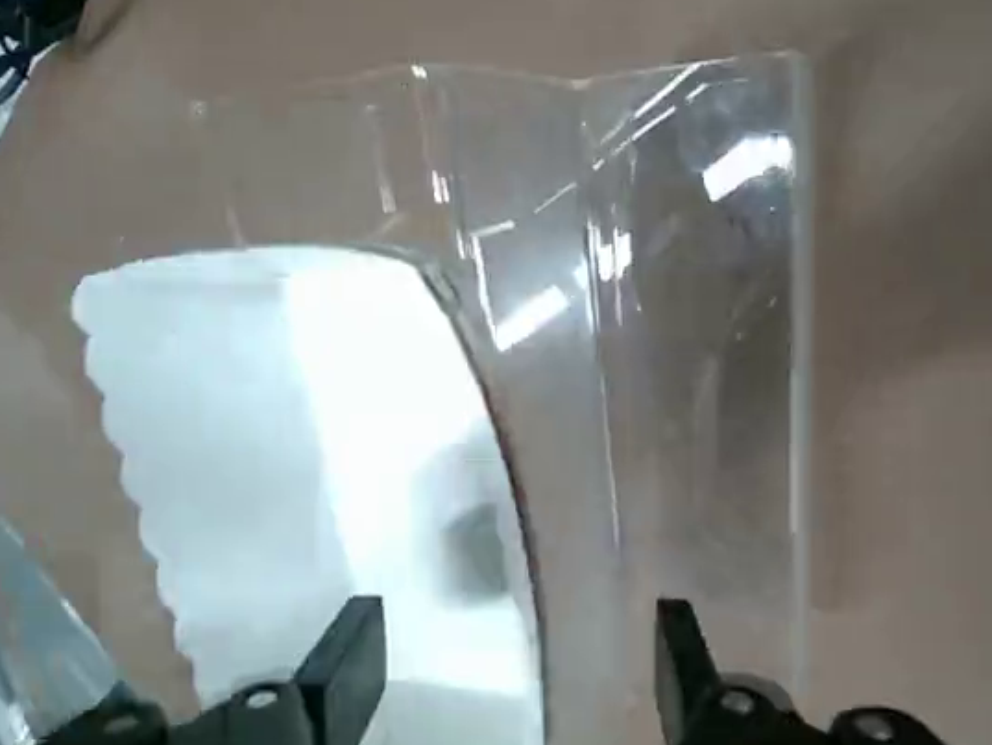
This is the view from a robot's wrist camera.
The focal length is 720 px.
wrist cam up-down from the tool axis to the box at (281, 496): 0.014 m up.
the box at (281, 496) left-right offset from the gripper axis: 0.075 m left.
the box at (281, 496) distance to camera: 0.211 m.
